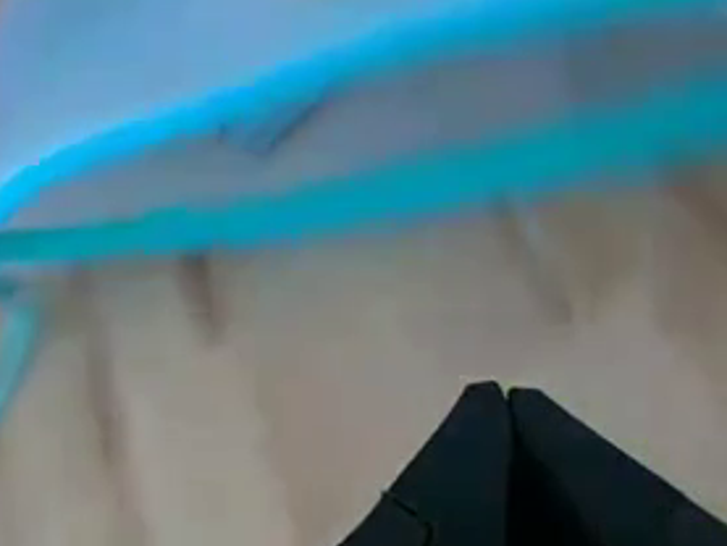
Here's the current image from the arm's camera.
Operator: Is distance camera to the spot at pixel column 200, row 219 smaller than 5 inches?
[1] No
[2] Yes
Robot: 1
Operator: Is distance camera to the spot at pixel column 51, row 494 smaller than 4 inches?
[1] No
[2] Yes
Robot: 1
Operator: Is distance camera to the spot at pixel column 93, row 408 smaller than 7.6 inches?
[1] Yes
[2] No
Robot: 2
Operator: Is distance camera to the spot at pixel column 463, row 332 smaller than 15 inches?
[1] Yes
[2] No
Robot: 1
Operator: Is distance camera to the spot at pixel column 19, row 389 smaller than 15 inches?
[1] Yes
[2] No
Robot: 1
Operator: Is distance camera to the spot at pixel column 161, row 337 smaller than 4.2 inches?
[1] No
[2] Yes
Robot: 1
